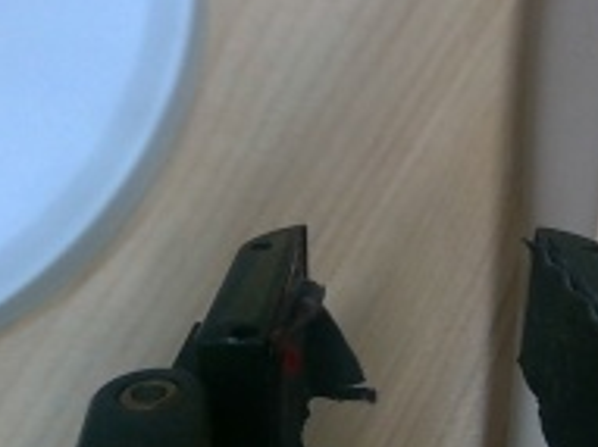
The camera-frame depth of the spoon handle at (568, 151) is 166mm.
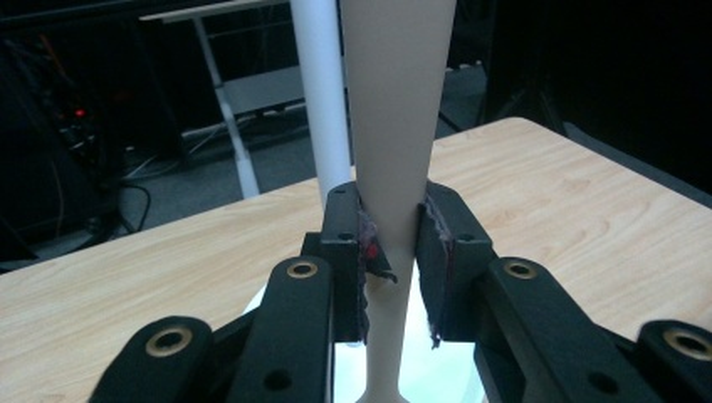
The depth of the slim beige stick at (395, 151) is 83mm.
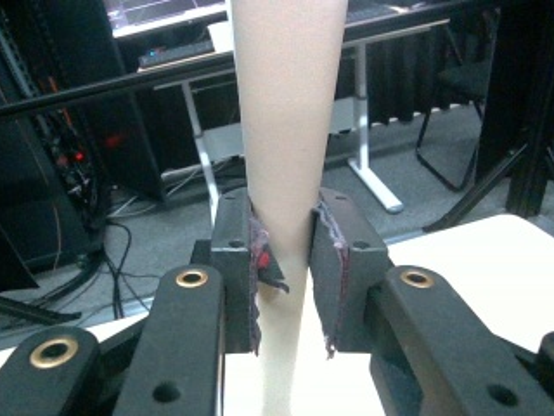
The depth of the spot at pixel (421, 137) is 2093mm.
